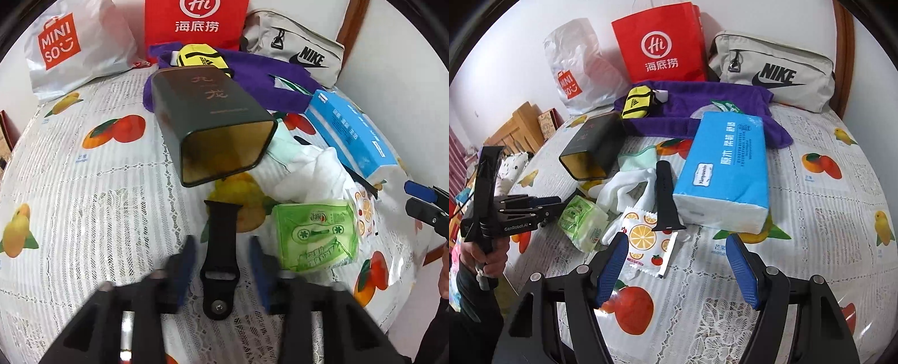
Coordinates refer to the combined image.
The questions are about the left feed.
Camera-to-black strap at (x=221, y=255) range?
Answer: 4.6 in.
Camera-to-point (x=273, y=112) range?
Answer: 10.0 in.
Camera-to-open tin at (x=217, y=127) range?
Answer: 4.4 in.
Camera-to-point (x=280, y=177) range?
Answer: 7.0 in.
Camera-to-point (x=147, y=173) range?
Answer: 6.0 in.
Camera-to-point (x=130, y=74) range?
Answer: 10.8 in.
